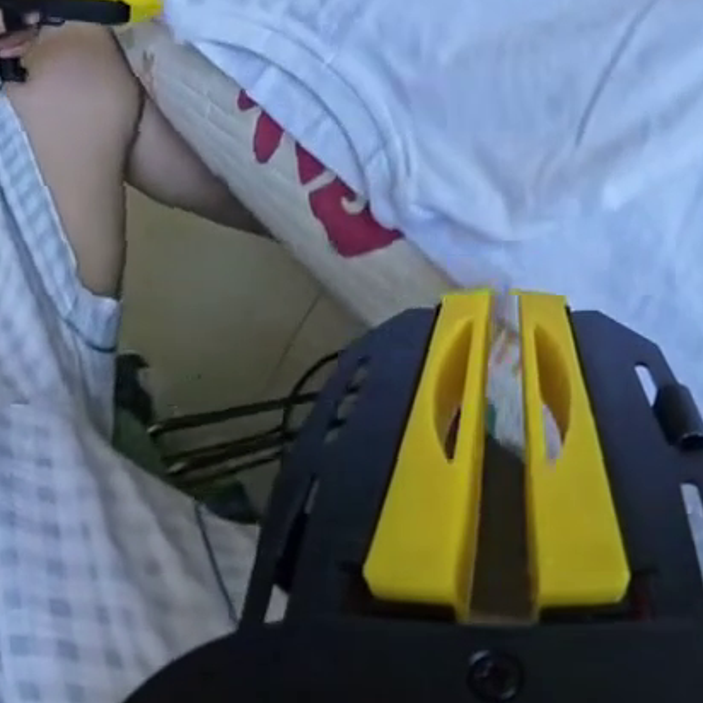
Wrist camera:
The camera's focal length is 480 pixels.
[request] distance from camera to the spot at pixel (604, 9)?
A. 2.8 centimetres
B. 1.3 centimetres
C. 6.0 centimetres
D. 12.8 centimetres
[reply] D.
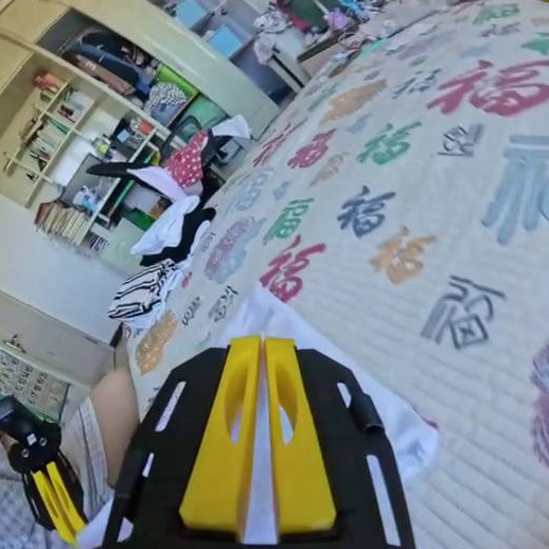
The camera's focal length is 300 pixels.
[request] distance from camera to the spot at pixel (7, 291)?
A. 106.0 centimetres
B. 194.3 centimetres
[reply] B.
